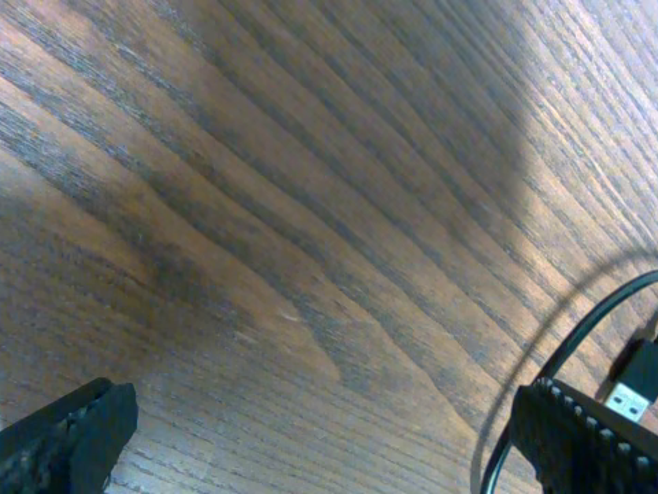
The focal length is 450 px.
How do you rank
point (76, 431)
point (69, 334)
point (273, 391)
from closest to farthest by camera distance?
point (76, 431), point (69, 334), point (273, 391)

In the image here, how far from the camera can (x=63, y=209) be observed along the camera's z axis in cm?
9.6

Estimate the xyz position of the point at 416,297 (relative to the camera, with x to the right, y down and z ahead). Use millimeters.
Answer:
(26, 15, 135)

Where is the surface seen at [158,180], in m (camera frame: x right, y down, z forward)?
(-0.039, -0.015, 0.103)

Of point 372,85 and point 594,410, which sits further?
point 372,85

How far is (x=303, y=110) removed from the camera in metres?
0.113

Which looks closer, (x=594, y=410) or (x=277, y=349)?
(x=594, y=410)

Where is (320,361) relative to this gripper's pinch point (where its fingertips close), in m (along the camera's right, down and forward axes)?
(-0.002, -0.001, 0.030)

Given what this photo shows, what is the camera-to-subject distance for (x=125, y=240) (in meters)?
0.102

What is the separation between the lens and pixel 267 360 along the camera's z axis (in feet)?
0.392

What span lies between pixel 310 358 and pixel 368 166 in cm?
5.5

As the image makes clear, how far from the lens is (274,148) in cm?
11.2

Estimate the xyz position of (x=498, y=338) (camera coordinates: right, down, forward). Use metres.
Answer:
(0.057, 0.031, 0.150)

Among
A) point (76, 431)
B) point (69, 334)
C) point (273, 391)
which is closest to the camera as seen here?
point (76, 431)

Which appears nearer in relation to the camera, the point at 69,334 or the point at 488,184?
the point at 69,334

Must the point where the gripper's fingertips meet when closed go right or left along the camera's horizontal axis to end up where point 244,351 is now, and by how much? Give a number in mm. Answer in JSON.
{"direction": "left", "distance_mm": 21}

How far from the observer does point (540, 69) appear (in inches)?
5.51

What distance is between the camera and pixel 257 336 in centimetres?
11.7

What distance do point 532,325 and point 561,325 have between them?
1.4cm

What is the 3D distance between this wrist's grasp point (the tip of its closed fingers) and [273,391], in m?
0.031

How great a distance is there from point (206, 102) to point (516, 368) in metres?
0.132

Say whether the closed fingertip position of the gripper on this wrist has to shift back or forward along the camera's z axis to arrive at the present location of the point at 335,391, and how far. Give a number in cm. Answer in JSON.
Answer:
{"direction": "forward", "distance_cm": 3.4}

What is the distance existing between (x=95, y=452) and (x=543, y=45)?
0.161m

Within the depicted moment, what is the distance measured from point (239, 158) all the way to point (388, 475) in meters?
0.108

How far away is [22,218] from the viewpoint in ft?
0.307

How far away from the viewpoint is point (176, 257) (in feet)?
0.349

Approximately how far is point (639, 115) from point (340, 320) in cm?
13.3
